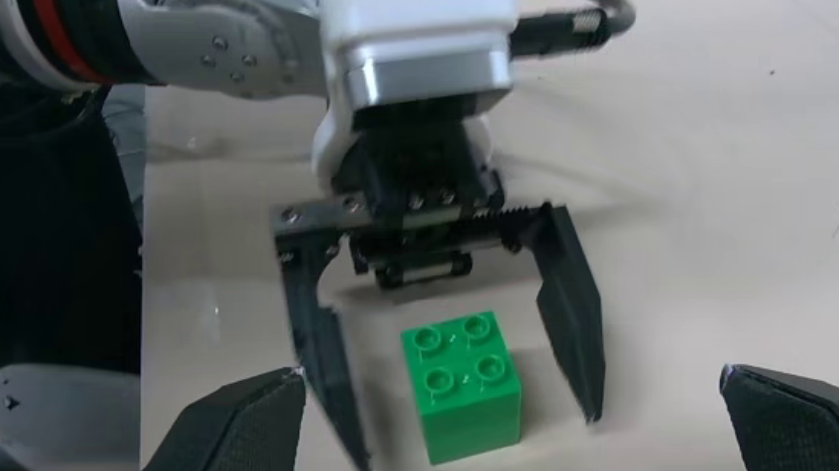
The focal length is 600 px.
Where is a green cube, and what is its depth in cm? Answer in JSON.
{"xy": [459, 361], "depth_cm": 18.2}
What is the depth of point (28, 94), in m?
0.253
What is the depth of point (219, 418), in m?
0.074
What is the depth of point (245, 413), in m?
0.076
